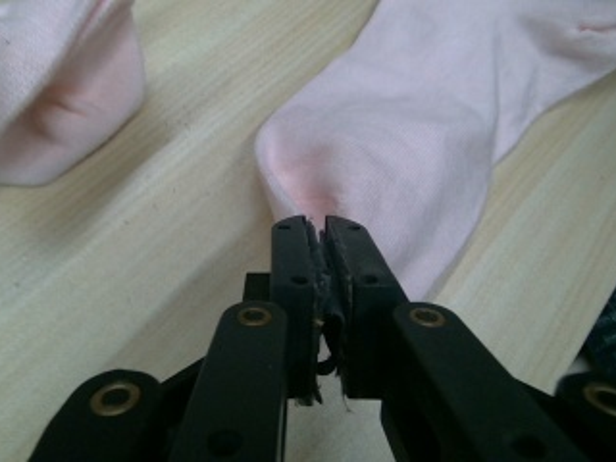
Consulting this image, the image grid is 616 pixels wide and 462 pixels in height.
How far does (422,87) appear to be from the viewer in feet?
0.47

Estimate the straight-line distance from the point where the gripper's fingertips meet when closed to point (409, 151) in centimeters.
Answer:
3.8

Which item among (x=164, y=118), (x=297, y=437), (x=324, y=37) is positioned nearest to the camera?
(x=297, y=437)

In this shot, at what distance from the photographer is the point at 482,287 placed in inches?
5.65

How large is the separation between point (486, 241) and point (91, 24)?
0.14m

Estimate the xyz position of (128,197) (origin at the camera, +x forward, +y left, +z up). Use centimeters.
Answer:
(12.6, 5.6, 1.0)

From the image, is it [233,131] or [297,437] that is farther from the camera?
[233,131]

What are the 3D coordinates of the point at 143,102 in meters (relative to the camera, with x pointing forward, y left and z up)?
(0.136, 0.055, 0.043)

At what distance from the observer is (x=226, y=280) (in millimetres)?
125

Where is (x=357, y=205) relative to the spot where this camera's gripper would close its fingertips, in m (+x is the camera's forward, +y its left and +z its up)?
(-0.007, -0.011, 0.014)

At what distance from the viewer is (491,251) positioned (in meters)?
0.15

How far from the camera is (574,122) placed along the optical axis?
0.17m

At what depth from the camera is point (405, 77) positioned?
0.474ft

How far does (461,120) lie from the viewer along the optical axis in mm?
130

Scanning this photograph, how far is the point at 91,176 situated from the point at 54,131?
16 mm

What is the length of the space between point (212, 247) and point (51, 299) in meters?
0.05

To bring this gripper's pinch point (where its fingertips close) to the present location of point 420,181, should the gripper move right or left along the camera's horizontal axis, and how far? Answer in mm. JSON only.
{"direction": "right", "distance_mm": 28}

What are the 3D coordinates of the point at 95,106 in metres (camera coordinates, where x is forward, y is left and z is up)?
(0.120, 0.063, 0.037)

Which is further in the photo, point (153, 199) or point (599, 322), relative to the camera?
point (599, 322)

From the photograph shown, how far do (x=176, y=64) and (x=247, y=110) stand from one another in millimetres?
30

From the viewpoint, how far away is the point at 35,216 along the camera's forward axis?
118 mm

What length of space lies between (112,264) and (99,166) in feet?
0.11

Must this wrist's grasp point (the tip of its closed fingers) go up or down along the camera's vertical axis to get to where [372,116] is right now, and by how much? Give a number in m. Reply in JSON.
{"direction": "up", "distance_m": 0.041}

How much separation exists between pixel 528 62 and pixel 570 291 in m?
0.09

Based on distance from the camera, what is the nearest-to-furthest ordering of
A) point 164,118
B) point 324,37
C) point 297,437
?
point 297,437
point 164,118
point 324,37

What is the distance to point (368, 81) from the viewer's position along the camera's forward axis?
0.14 m

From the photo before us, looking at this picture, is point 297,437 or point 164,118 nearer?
point 297,437
